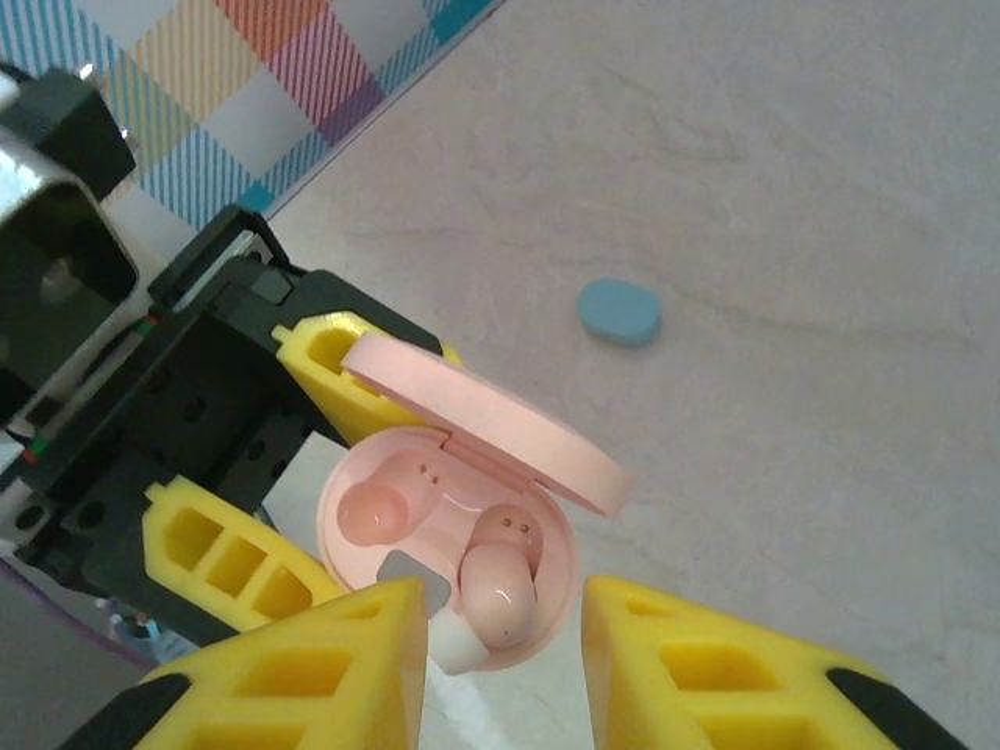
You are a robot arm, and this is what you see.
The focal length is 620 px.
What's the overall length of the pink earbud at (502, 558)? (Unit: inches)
1.1 inches

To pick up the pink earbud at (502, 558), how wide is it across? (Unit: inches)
0.5 inches

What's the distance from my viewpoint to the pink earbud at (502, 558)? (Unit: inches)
4.6 inches

